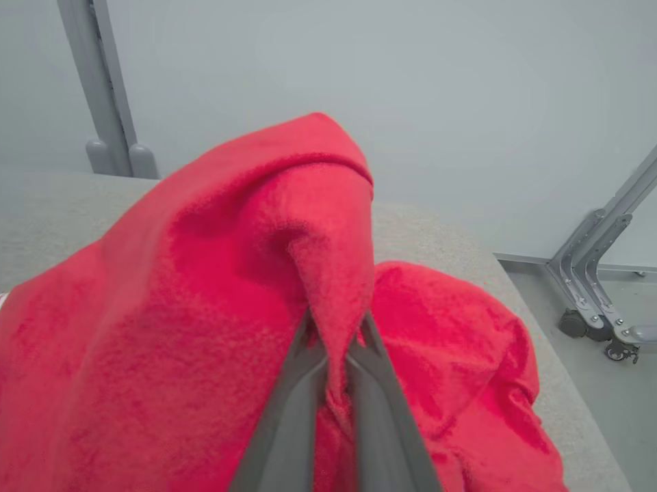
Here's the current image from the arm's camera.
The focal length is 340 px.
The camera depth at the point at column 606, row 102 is 63.0 centimeters.
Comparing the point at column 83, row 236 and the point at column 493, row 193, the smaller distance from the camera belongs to the point at column 83, row 236.
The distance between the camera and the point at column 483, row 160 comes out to 68.9 centimeters.
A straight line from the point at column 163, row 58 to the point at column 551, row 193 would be 80.1 centimeters long.
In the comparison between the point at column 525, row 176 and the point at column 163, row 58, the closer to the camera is the point at column 163, row 58.
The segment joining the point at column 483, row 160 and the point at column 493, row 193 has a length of 9.1 centimeters.
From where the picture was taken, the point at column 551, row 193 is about 75.4 centimeters away.
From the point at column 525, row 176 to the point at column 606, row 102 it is 18.2 centimeters.
